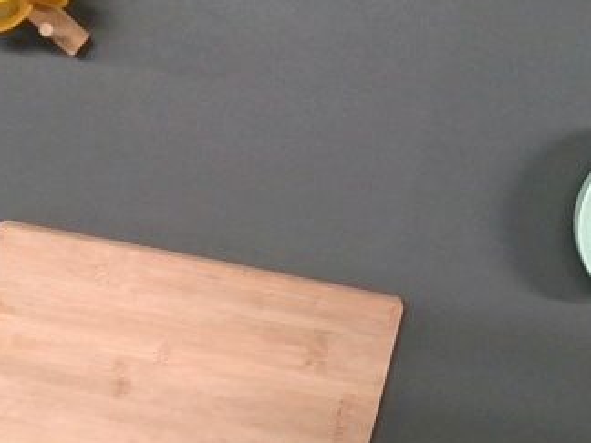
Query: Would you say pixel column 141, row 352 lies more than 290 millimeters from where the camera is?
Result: yes
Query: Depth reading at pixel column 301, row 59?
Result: 545 millimeters
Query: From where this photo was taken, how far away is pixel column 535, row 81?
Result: 546 millimeters
